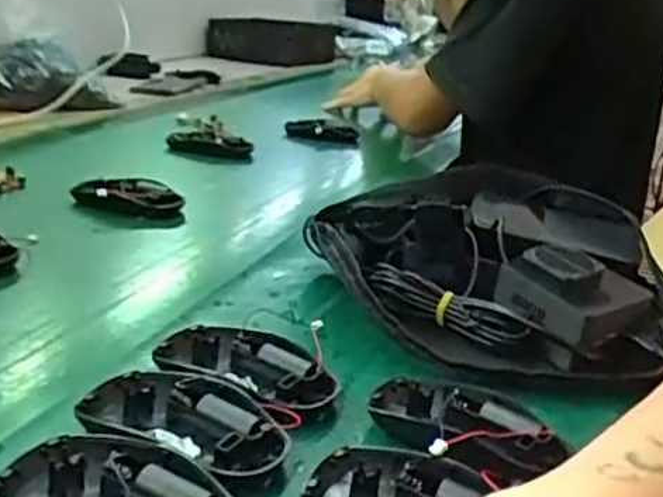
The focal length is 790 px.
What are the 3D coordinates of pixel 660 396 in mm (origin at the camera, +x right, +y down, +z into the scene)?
(138, 62, 328)

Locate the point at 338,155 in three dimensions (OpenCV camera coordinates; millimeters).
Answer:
(9, -124, 1046)

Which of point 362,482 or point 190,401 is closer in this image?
point 362,482

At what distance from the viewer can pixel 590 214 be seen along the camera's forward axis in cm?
61.3

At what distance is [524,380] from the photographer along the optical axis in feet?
1.513

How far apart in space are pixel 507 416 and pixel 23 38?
0.816 m

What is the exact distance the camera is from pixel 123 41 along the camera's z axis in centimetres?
125.6

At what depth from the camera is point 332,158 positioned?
1.040 meters

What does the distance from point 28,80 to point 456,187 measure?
0.624 metres

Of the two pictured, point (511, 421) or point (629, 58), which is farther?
point (629, 58)

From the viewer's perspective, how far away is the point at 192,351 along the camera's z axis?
451 millimetres

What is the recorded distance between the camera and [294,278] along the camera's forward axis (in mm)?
596

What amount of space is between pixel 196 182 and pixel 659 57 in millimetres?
652

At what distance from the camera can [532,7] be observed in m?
0.859

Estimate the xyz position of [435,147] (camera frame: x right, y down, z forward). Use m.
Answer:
(0.146, -0.142, 1.094)

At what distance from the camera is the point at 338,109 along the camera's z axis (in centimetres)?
129.9

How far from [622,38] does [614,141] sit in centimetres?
15.1

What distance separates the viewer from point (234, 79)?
1.476 meters

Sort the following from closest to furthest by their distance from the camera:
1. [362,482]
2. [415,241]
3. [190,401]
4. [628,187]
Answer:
[362,482] < [190,401] < [415,241] < [628,187]

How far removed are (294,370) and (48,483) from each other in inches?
5.50

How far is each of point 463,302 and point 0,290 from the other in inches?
12.13

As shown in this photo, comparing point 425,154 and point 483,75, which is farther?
point 425,154

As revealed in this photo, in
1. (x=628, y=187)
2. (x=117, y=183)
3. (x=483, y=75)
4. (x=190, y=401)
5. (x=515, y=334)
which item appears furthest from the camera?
(x=628, y=187)
